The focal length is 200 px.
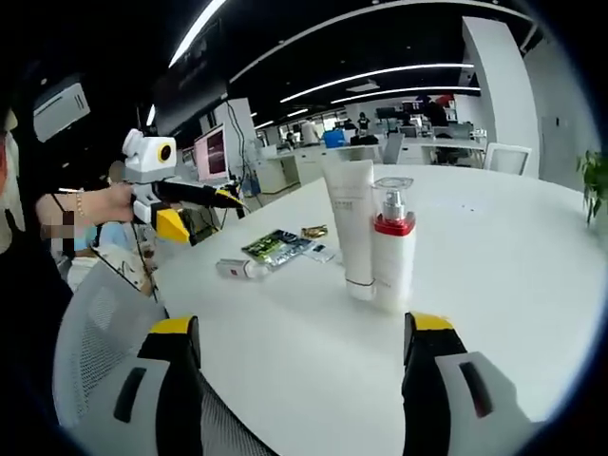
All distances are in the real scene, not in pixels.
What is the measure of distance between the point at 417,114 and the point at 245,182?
4.472 metres

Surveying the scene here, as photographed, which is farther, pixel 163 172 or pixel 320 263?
pixel 320 263

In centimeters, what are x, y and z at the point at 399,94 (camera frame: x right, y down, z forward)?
(302.4, -413.4, 463.3)

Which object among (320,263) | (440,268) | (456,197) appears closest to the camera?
(440,268)

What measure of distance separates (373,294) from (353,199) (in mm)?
137

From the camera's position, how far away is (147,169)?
0.203 meters

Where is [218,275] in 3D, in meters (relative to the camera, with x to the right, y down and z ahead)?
(-0.182, 0.103, 0.409)

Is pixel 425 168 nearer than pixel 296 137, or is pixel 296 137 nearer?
pixel 425 168

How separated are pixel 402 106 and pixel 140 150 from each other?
561.1 cm

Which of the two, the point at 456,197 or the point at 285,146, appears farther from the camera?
the point at 285,146

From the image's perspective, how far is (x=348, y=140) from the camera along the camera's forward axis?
9.170 feet

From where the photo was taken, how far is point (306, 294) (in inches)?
12.02

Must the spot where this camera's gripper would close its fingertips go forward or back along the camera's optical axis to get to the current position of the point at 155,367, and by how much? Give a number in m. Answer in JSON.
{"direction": "back", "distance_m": 0.078}

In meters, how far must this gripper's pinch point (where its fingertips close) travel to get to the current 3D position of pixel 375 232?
0.105

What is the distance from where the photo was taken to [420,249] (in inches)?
12.77

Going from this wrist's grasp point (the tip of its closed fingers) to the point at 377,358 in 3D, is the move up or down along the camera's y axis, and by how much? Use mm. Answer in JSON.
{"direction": "down", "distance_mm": 88}

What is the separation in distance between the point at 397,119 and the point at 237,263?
581.0cm

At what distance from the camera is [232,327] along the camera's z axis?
0.876 ft

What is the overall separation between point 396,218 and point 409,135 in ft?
13.416

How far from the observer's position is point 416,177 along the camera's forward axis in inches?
28.53

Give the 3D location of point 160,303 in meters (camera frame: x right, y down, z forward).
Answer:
(-0.316, 0.168, 0.344)

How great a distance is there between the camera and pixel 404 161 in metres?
2.029

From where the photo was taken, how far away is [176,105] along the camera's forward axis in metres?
0.636

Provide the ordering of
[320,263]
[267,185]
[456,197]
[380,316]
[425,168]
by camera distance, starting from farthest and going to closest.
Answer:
[267,185] → [425,168] → [456,197] → [320,263] → [380,316]

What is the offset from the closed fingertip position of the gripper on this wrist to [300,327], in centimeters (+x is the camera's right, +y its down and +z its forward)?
(-1.2, 7.8, 11.9)

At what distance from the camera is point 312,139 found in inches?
184.64

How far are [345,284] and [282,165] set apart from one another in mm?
3868
